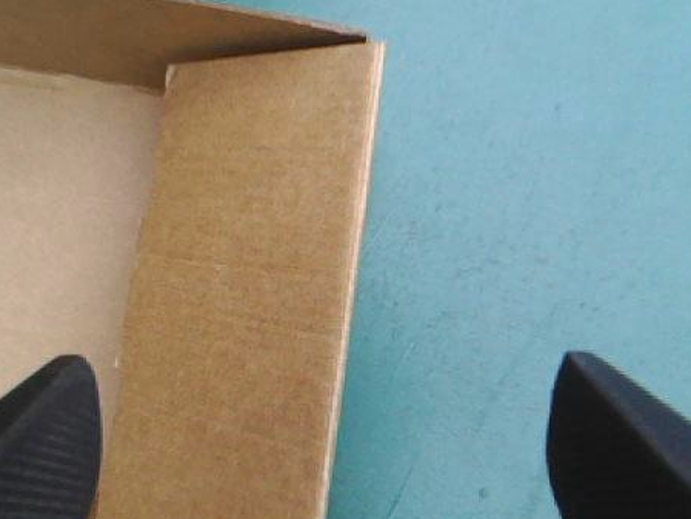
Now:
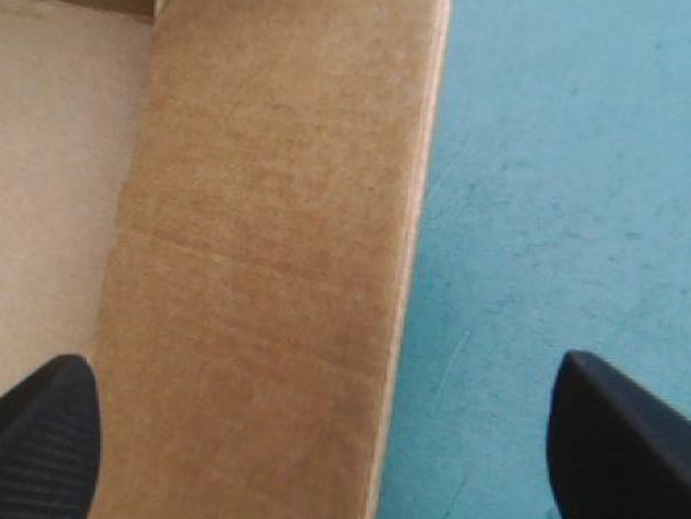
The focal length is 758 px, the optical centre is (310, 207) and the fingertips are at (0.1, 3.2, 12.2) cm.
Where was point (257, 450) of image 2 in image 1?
[250, 402]
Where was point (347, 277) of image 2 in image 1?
[313, 268]
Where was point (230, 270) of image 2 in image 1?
[227, 274]
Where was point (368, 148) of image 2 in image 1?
[326, 173]
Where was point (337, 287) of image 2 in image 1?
[306, 276]
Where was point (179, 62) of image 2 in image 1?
[185, 120]
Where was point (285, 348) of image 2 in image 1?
[270, 325]
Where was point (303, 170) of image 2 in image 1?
[280, 193]
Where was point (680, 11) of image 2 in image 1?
[574, 79]
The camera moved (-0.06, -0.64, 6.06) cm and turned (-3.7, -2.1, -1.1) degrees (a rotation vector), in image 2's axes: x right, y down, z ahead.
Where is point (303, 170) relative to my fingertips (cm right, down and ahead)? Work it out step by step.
In image 1: (280, 193)
Lens distortion: too large to triangulate
Depth by eye ~ 18.3 cm
Right of the camera = (x - centre x) * depth / focal length = (303 - 310) * 18.3 / 758 = -0.2 cm
Down from the camera = (y - centre y) * depth / focal length = (170 - 207) * 18.3 / 758 = -0.9 cm
Offset = (right, down, depth) - fingertips = (-0.2, -0.9, 18.3) - (0.1, 3.2, 12.2) = (-0.3, -4.1, 6.1) cm
Between the fingers? no
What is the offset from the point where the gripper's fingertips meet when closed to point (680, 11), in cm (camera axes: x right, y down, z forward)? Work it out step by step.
In image 1: (574, 79)
Lens distortion: small
Without the rotation = (574, 79) rotated by (3.7, 2.1, 1.1) degrees = (612, 31)
Parallax in x = 612 - 680 = -68 px
Pixels from centre = 612 - 310 = 302 px
Depth = (focal length * move right - pixels from centre * move ahead) / parallax = (758 * (-0.06) - 302 * 6.06) / (-68) = (-45.48 - 1830.12) / (-68) = -1875.6 / (-68) = 27.6 cm
Right of the camera ~ 13.3 cm
Down from the camera ~ -7.0 cm
Offset = (right, down, depth) - fingertips = (13.3, -7.0, 27.6) - (0.1, 3.2, 12.2) = (13.2, -10.2, 15.4) cm
Between the fingers? no
